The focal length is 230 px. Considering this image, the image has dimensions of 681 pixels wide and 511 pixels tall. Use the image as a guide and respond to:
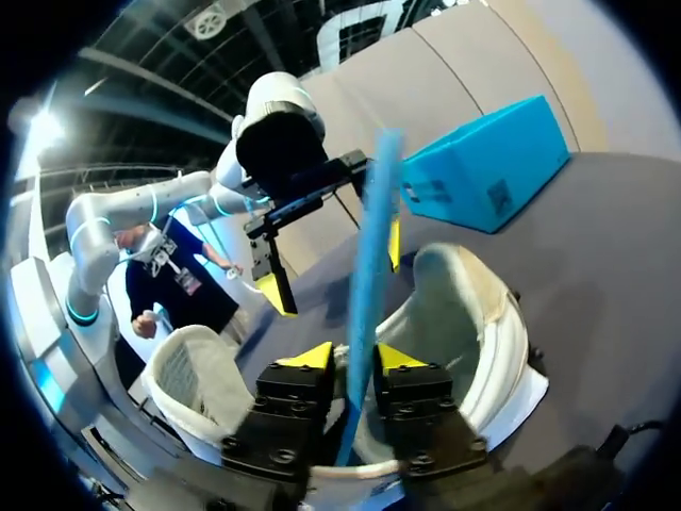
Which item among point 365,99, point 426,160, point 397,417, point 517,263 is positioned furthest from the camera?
point 365,99

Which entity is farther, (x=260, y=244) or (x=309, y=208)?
(x=309, y=208)

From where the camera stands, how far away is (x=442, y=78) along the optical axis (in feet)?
4.124

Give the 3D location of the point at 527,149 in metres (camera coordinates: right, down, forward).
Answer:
(0.275, -0.180, 0.247)

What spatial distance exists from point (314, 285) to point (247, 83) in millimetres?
5711

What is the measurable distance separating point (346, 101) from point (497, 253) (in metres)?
1.759

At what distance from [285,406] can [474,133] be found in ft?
1.104

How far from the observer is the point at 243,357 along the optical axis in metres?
0.498

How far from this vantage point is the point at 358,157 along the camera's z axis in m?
0.178

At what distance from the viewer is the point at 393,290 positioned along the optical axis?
343 mm

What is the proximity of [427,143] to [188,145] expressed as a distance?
18.930 ft

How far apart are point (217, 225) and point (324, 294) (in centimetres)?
175.3

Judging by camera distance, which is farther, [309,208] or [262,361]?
[262,361]

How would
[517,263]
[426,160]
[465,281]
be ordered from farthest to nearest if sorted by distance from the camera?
[426,160]
[517,263]
[465,281]

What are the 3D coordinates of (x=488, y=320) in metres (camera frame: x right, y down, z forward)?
(0.054, 0.024, 0.077)

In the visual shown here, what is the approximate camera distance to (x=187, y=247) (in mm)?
855

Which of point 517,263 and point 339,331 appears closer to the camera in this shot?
point 517,263

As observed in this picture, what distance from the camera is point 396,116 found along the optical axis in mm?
1498

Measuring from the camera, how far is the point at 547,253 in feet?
0.587

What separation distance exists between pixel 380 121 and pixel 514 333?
1.866 m

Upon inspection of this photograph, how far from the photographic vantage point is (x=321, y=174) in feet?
0.607

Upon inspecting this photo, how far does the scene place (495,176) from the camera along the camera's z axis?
0.255 meters

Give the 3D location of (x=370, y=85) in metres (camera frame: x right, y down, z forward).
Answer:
(0.121, -1.421, 1.399)
